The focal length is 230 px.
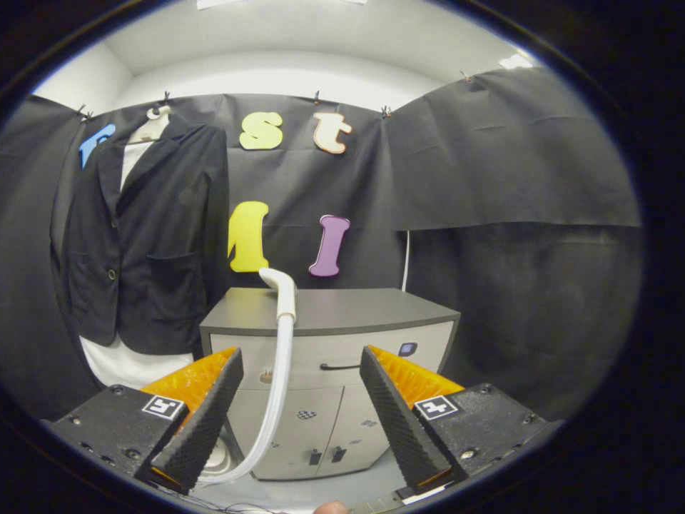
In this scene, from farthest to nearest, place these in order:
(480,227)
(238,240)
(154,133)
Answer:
(238,240) → (480,227) → (154,133)

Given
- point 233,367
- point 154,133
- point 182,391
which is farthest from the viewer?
point 154,133

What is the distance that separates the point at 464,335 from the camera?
0.787m

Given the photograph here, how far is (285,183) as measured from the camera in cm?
91.0

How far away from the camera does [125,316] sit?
0.290 m

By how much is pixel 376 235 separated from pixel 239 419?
0.989 metres

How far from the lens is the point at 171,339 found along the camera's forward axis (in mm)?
336

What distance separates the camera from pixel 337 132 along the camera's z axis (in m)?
0.966

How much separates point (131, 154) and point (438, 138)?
1.042 m

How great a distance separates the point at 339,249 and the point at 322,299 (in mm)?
517

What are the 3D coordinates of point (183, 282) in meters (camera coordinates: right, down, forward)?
(-0.302, 0.056, 0.364)

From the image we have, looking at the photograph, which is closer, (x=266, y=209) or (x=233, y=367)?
(x=233, y=367)

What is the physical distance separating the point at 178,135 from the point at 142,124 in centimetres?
16.2

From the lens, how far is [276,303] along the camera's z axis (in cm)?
48.7

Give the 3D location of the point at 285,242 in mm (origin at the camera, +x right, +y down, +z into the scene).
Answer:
(-235, -71, 940)

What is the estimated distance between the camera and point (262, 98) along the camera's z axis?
83.9 centimetres

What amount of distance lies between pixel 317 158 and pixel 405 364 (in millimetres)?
1028

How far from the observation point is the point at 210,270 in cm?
43.6

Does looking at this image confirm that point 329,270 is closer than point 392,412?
No

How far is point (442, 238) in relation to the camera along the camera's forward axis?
0.934 m

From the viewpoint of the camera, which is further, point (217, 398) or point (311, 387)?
point (311, 387)

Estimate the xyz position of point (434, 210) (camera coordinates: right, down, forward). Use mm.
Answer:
(369, -209, 844)

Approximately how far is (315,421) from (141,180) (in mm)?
729
